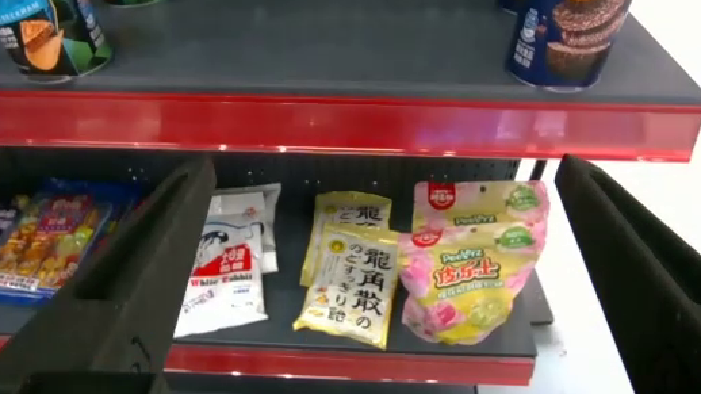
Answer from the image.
i need the depth for the point at column 578, row 148
(Unit: centimeters)
32.2 cm
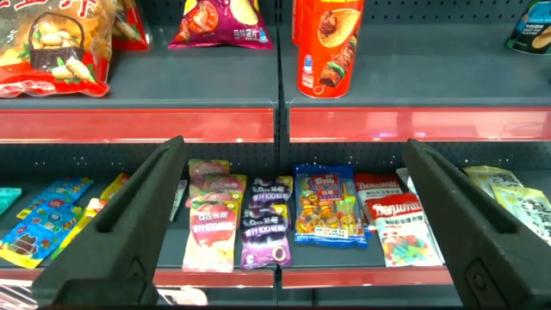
i need the depth for the point at column 337, row 176
(Unit: centimeters)
75.4 cm
